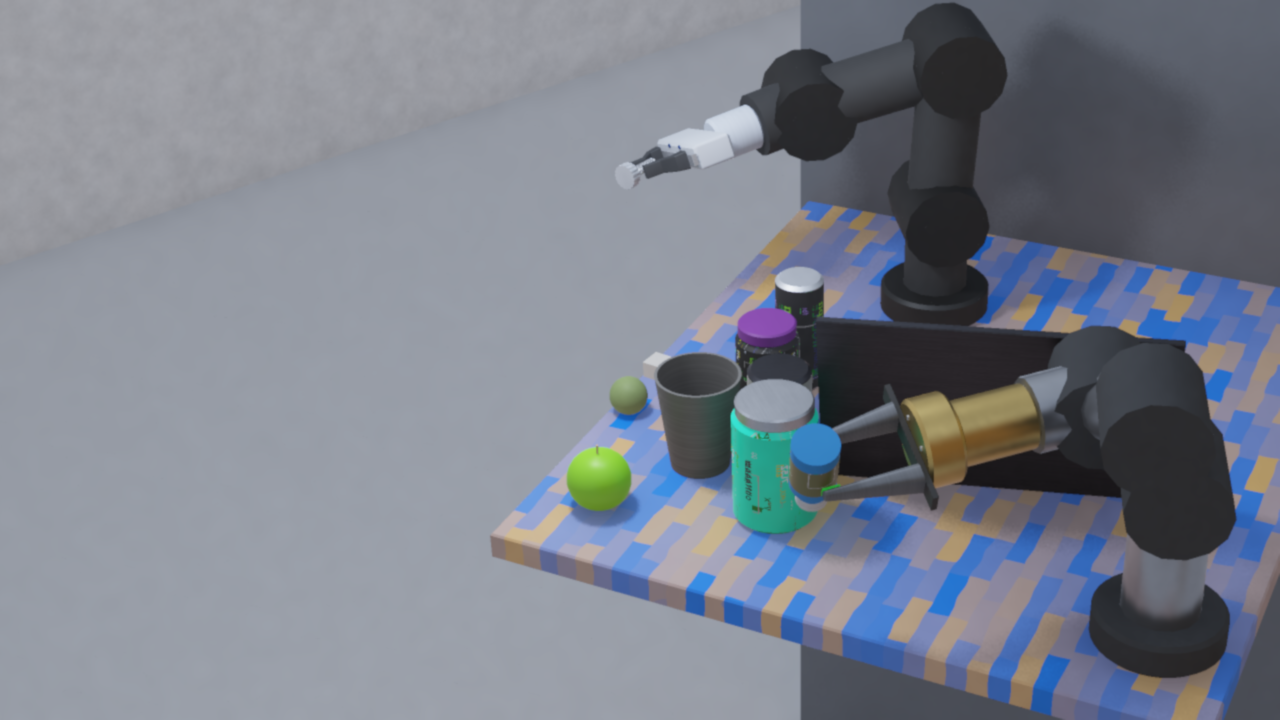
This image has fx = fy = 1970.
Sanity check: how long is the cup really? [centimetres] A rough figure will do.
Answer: 13 cm
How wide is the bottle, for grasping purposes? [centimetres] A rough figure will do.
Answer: 4 cm
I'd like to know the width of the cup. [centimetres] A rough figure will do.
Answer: 7 cm
